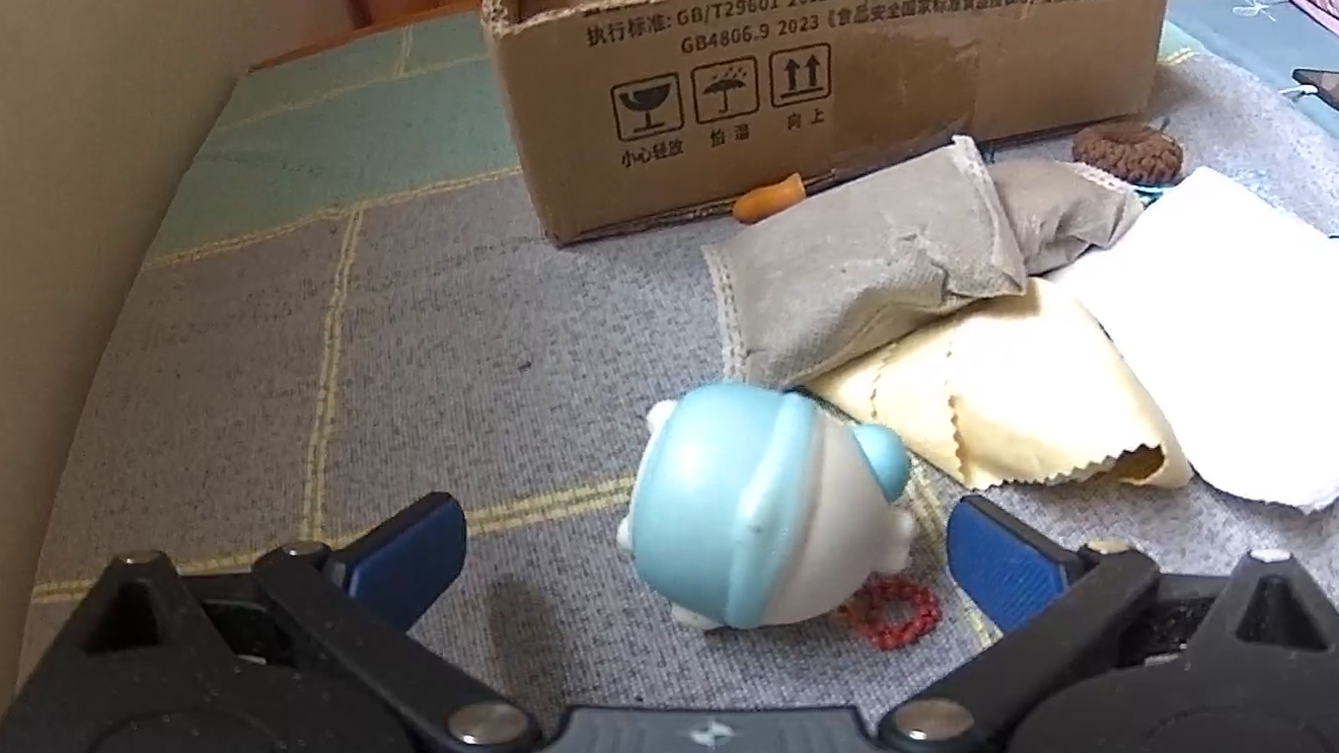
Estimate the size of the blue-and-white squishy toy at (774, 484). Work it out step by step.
True size ~ 4.3 cm
Opposite edges: (751, 629), (790, 391)
Apparent size = sqrt((790 - 751)**2 + (629 - 391)**2) = 241 px
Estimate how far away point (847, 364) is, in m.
0.184
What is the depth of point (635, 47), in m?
0.200
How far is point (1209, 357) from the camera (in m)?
0.168
